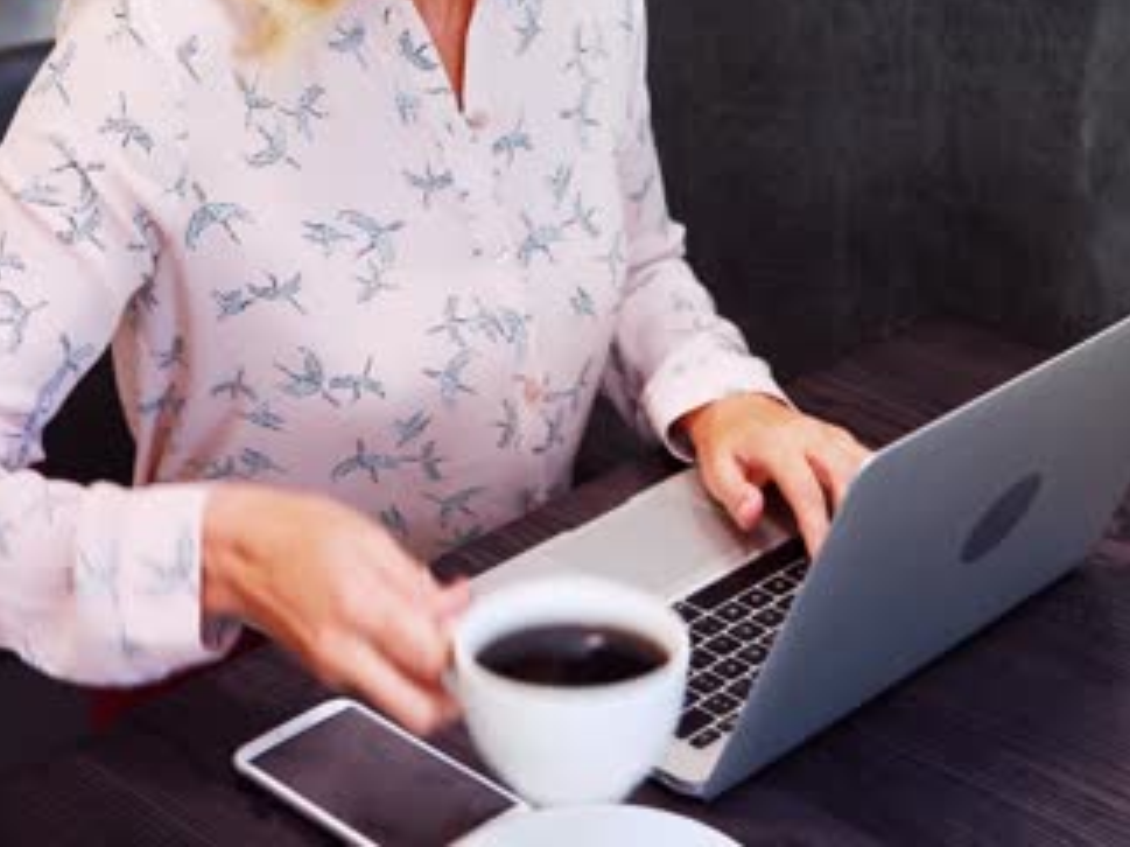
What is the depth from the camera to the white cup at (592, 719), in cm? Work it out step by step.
Opposite edges: (448, 684), (687, 684)
Real span across the view ≈ 8.7 cm
Span in pixels = 687 - 448 = 239 px
Focal length ≈ 1980 px
Distance = focal length · real span / span in pixels = 1980 · 8.7 / 239 = 72.1 cm
